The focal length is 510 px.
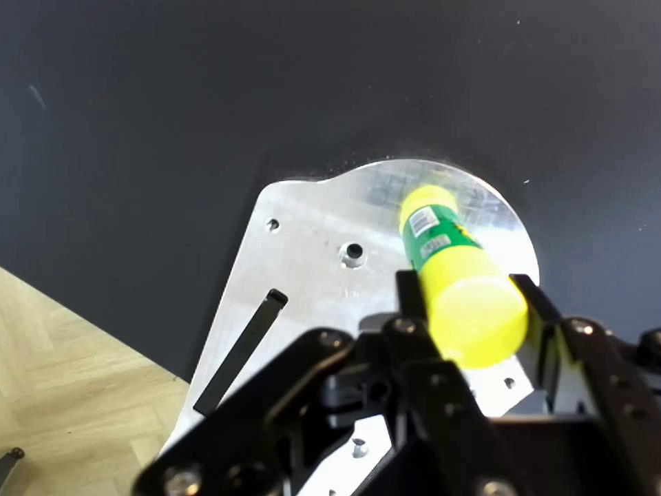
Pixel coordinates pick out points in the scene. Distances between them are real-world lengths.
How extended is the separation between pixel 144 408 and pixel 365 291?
1.168 metres

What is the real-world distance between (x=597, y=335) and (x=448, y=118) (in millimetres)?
176

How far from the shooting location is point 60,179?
0.319 metres

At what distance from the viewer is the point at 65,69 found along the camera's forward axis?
0.986 ft

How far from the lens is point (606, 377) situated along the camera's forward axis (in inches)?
3.72

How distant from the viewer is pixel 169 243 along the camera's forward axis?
1.038 feet

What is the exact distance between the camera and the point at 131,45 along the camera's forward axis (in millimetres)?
290

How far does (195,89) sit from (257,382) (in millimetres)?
225

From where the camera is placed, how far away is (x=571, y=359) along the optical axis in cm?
10.9

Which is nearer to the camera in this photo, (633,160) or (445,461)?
(445,461)

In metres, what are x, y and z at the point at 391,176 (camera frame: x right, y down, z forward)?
(0.033, -0.038, 0.267)

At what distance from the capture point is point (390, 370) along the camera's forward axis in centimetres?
11.5

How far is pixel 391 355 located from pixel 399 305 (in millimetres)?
32

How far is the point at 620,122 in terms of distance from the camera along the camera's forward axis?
0.834 feet

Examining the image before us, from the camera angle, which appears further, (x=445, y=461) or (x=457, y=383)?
(x=457, y=383)

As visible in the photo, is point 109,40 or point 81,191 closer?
point 109,40

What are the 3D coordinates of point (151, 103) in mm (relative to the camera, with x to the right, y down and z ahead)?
(-100, -82, 296)
